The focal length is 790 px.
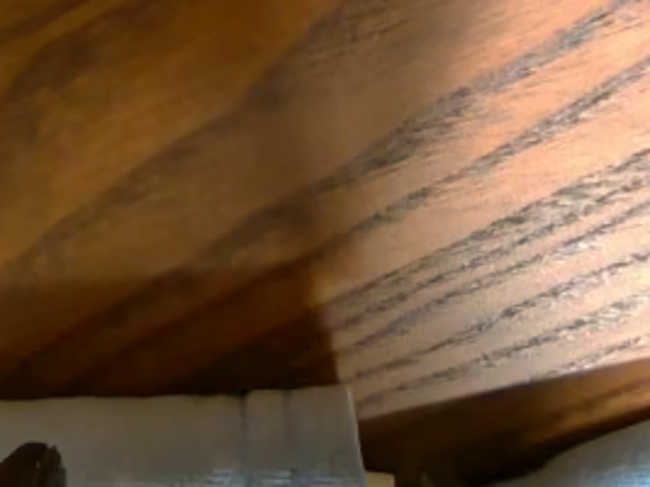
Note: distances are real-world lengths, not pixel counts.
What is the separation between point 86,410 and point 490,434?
6.3cm

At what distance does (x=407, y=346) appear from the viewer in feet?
0.398

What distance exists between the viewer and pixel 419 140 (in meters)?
0.103

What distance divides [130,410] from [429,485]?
0.170 feet

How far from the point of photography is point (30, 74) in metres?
0.101

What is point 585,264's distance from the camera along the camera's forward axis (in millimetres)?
112

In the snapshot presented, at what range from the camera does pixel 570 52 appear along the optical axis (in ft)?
0.317

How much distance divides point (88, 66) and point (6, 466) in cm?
5.0

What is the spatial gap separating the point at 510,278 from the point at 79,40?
67 mm

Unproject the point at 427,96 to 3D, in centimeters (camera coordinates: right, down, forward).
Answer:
(1.2, -1.9, 10.0)

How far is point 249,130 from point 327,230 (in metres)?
0.018

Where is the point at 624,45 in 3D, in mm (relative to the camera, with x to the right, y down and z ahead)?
(35, -23, 96)

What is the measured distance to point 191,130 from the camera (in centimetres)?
10.4

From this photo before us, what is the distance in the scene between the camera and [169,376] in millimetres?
128

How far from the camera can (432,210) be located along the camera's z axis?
0.357ft

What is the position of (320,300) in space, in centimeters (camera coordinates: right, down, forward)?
(-0.1, 0.8, 11.8)

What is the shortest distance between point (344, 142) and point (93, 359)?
5.6 cm

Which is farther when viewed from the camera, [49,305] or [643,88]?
[49,305]

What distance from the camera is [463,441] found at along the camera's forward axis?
131 millimetres
